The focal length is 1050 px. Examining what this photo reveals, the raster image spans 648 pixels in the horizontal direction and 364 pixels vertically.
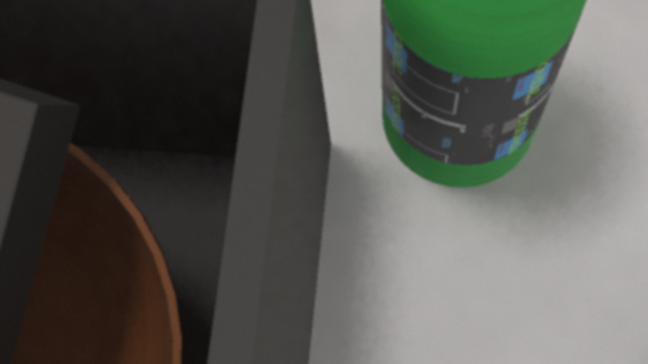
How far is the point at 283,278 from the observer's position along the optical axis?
40.7cm

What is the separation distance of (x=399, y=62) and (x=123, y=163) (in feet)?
0.643

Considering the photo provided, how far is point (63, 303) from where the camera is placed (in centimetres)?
48.2

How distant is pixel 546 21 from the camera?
15.31 inches

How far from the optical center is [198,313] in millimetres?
564

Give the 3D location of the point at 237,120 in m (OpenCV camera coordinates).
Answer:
(-0.043, -0.031, 0.531)

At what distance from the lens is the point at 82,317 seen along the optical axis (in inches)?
18.93

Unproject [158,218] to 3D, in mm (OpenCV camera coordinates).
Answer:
(-89, 19, 580)

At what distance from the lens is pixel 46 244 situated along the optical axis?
0.481 metres

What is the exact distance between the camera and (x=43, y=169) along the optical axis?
1.182 feet

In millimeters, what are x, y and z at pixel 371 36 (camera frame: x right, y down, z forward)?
(27, -84, 609)

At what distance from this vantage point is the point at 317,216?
534 mm

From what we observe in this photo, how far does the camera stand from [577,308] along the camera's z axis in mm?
555
